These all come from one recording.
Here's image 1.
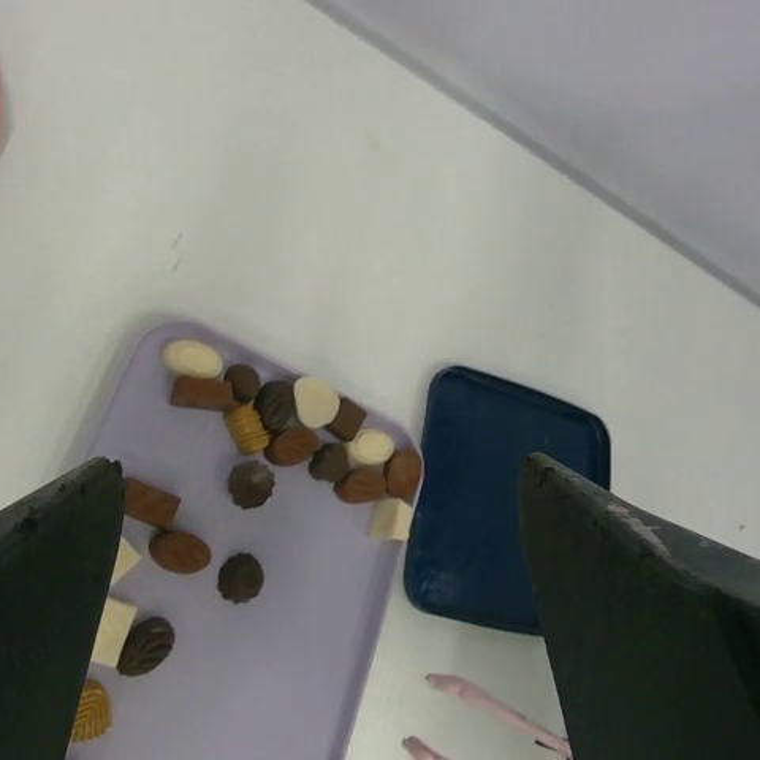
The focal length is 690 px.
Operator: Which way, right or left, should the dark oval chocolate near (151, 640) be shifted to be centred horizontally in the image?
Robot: right
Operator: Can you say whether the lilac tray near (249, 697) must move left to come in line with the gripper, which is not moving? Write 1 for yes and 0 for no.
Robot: 0
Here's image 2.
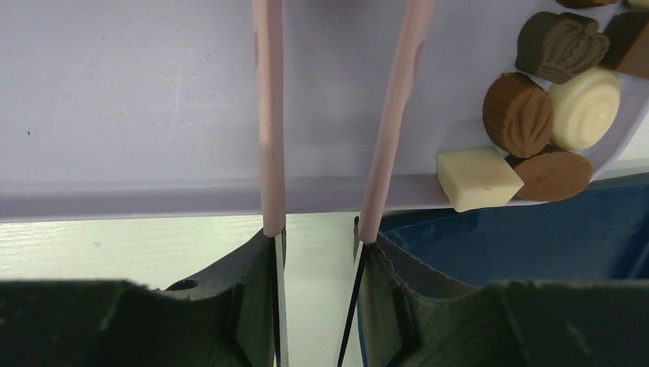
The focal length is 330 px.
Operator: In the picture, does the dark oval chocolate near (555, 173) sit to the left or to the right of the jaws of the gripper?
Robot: right
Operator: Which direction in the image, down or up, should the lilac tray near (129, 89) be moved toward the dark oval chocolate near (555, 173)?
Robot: down
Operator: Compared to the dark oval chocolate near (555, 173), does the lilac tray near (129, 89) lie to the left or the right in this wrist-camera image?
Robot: left
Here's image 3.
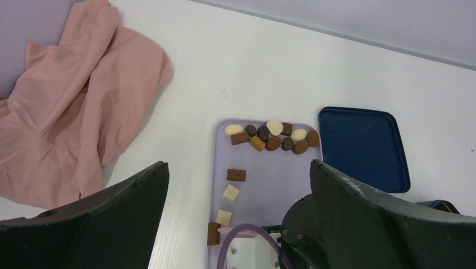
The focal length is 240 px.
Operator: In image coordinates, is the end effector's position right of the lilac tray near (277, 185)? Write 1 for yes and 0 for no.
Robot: 0
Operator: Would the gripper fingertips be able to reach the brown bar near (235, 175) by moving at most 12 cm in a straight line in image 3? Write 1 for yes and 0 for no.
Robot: 0
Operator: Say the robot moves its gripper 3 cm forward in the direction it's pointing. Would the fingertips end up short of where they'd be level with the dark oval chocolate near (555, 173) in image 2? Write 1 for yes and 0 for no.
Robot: 0
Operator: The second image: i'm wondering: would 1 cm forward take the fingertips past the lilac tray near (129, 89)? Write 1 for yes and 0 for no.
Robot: 0
